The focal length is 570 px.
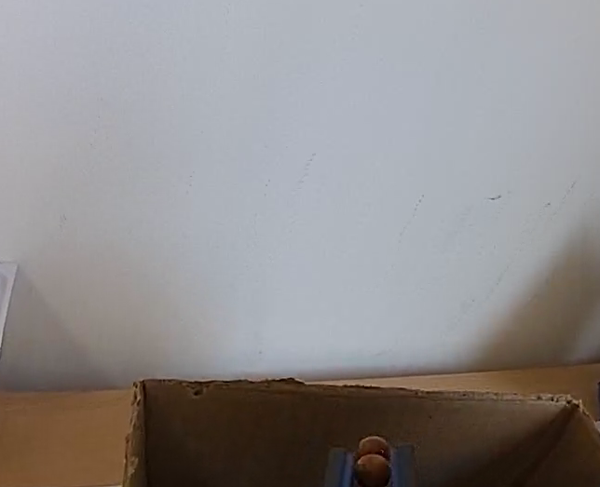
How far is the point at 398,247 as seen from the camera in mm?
361

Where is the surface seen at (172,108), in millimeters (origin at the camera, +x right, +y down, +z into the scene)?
(-65, -69, 280)

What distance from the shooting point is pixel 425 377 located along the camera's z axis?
0.403 m

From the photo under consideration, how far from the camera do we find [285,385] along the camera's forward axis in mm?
187

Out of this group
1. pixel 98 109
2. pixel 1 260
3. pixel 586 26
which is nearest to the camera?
pixel 98 109

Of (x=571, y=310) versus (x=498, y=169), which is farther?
(x=571, y=310)

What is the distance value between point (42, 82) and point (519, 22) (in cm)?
26.0

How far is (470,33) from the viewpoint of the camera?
0.301m

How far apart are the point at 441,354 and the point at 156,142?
0.262 meters

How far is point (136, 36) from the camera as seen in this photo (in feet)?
0.843

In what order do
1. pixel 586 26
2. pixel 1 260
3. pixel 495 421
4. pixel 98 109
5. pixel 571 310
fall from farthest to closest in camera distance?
pixel 571 310 → pixel 586 26 → pixel 1 260 → pixel 98 109 → pixel 495 421

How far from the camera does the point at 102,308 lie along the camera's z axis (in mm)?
323

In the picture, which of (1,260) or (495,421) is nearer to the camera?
(495,421)

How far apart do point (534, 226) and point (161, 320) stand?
10.23 inches

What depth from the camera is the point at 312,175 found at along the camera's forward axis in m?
0.321

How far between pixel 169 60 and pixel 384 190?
147 mm

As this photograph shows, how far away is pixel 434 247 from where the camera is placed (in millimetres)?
368

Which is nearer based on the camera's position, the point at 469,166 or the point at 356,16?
the point at 356,16

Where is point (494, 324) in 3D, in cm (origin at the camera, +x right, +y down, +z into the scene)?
(14.9, 6.1, 42.0)

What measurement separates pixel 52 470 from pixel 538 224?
1.146 ft

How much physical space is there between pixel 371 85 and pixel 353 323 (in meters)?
0.161

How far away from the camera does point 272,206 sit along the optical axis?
323 millimetres

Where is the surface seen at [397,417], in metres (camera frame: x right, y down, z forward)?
(0.035, 0.063, 0.200)
